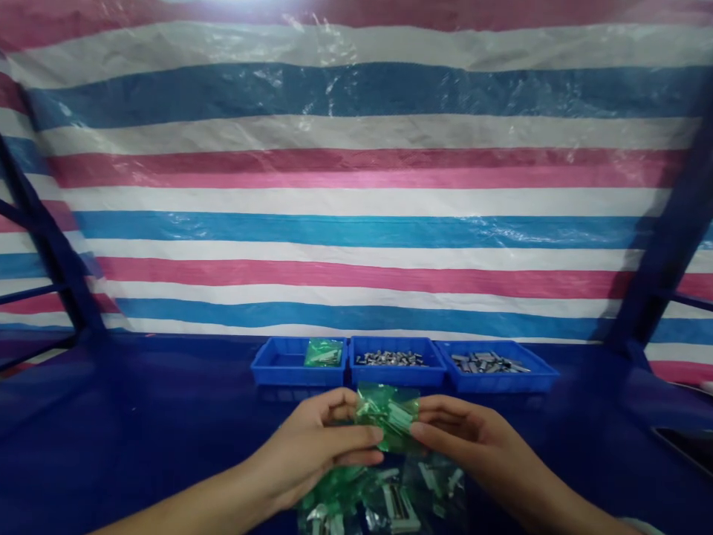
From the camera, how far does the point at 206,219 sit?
452 mm

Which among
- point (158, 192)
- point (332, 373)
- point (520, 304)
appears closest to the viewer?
point (332, 373)

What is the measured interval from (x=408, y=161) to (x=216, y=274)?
47.9cm

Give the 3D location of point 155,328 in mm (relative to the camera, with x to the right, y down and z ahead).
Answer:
(-494, 198, 558)

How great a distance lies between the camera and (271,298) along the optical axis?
0.521m

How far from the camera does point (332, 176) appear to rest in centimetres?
38.1

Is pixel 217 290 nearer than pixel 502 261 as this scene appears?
No

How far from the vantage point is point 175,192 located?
430mm

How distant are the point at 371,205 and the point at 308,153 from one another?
0.146 m

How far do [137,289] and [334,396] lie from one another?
1.880 ft

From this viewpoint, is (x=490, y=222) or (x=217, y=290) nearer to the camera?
(x=490, y=222)

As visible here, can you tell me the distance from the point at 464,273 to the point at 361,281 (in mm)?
198

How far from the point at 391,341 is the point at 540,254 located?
0.346 metres

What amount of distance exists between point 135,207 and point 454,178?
60.2 centimetres

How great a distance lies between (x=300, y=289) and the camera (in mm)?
517

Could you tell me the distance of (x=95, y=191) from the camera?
43.6 cm

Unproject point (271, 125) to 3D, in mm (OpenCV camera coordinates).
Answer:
(-127, -281, 345)

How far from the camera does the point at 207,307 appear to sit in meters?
0.532

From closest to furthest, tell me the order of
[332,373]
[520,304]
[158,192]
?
[332,373] < [158,192] < [520,304]

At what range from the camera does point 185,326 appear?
555 millimetres

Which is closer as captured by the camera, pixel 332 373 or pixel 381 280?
pixel 332 373

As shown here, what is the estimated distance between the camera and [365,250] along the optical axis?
0.447 metres

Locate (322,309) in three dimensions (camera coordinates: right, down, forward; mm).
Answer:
(-76, 125, 526)
